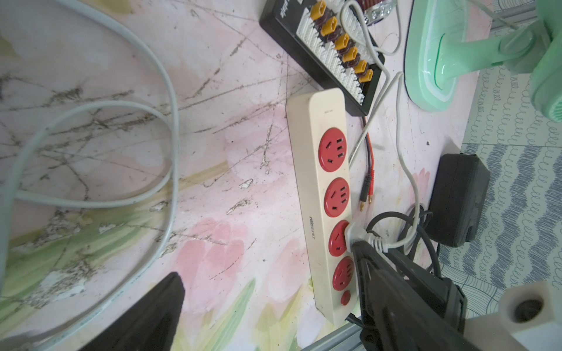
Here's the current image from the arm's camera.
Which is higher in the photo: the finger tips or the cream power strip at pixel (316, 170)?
the cream power strip at pixel (316, 170)
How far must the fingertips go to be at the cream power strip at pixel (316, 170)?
about 0.098 metres
